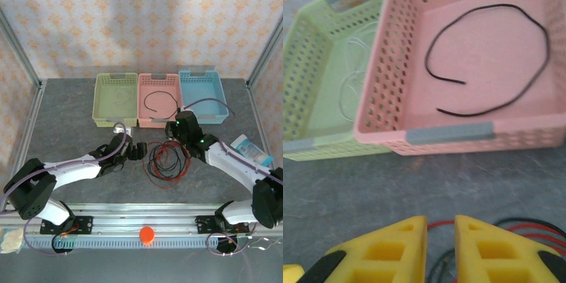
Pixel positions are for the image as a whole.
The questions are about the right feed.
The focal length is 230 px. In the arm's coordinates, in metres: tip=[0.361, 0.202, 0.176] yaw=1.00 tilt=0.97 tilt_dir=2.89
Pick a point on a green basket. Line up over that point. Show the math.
Green basket: pixel (302, 100)
Where the gripper would land: (508, 240)
Error right in the image: about -0.322 m
Error up in the image: about 0.231 m
Image right, in the arm's axes = (cos(yaw), sin(yaw)) = (cos(1.00), sin(1.00)) = (0.540, 0.841)
Image up, in the arm's axes = (-sin(yaw), cos(yaw)) = (-0.841, 0.540)
Move = error right * image right + error up * image up = -0.322 * (0.540, 0.841) + 0.231 * (-0.841, 0.540) = (-0.368, -0.146) m
New position = tip + move = (0.361, 0.202) + (-0.368, -0.146) = (-0.007, 0.056) m
Distance to move = sqrt((-0.368)^2 + (-0.146)^2) = 0.396 m
Lined up before the move (within 0.02 m)? 0.396 >= 0.02, so no
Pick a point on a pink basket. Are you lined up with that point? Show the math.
Pink basket: pixel (391, 88)
Where the gripper would land: (508, 240)
Error right in the image: about -0.118 m
Error up in the image: about 0.182 m
Image right, in the arm's axes = (cos(yaw), sin(yaw)) = (cos(1.00), sin(1.00)) = (0.540, 0.841)
Image up, in the arm's axes = (-sin(yaw), cos(yaw)) = (-0.841, 0.540)
Move = error right * image right + error up * image up = -0.118 * (0.540, 0.841) + 0.182 * (-0.841, 0.540) = (-0.217, -0.001) m
New position = tip + move = (0.361, 0.202) + (-0.217, -0.001) = (0.144, 0.201) m
Distance to move = sqrt((-0.217)^2 + (-0.001)^2) = 0.217 m
Lined up (within 0.02 m)? 0.217 >= 0.02, so no
